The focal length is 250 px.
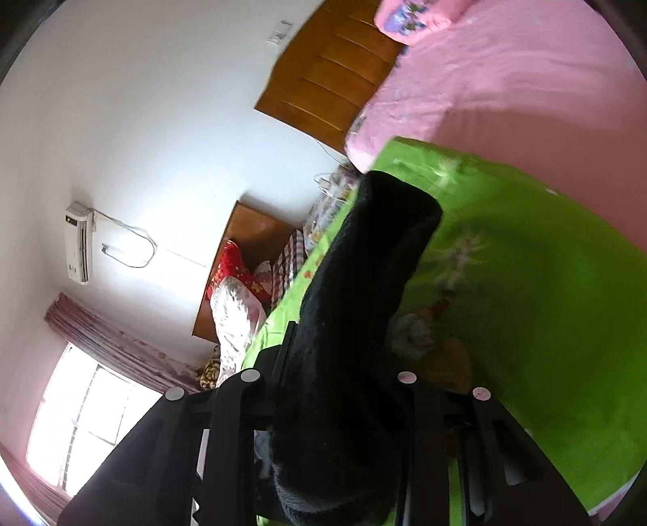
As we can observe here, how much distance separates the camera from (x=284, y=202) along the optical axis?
5.639ft

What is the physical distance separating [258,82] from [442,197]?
5.261ft

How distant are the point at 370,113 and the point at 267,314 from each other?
4.108ft

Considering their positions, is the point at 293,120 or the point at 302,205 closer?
the point at 293,120

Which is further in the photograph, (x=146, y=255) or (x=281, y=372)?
(x=146, y=255)

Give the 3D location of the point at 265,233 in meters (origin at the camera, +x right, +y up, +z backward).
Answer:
(-0.433, 0.264, -1.790)

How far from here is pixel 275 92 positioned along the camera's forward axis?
3.973ft

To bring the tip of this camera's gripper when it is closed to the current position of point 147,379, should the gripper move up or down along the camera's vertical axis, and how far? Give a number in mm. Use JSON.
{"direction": "down", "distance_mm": 1097}

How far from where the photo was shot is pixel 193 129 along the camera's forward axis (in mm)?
1352

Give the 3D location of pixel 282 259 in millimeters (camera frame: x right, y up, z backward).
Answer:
(-291, 65, -1734)

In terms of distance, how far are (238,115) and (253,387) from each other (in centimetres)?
174.1

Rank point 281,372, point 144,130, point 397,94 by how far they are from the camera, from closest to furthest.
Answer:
point 281,372
point 397,94
point 144,130

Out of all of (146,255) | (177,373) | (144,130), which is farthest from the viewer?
(177,373)

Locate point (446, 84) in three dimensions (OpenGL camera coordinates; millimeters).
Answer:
(320, 483, -463)

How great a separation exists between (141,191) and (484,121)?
7.018ft

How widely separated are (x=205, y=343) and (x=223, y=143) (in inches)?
79.05

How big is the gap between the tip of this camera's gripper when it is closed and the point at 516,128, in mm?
394

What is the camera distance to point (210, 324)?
2.221 meters

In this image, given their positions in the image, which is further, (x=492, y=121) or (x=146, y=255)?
(x=146, y=255)

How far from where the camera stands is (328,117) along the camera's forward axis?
4.156 feet

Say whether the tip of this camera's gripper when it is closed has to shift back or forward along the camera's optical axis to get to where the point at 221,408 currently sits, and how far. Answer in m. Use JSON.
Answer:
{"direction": "back", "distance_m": 0.069}

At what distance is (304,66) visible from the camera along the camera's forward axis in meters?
1.107

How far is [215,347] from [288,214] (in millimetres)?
1676

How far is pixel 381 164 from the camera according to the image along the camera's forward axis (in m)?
0.420

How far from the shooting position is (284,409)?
66 millimetres

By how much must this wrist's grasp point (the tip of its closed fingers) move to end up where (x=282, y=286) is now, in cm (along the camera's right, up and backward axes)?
(-25.7, -6.8, -139.4)

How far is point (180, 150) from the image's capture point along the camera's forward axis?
4.652 feet
